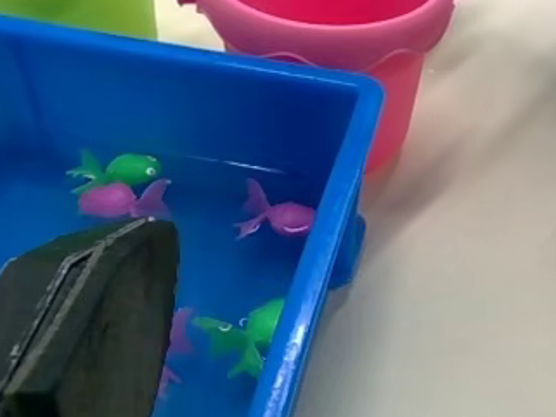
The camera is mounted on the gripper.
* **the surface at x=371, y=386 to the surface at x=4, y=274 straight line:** 21.7 centimeters
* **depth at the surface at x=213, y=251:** 31.2 centimeters
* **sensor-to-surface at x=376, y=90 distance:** 28.0 centimeters
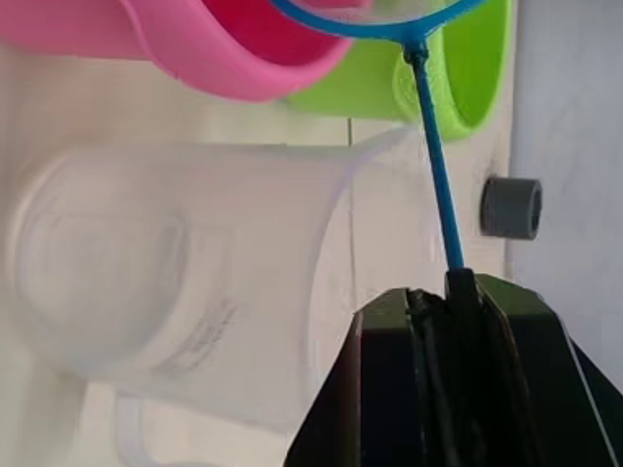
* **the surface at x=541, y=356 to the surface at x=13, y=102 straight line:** 18.8 centimeters
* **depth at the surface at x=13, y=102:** 20.6 centimeters
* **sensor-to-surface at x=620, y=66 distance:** 63.5 centimeters
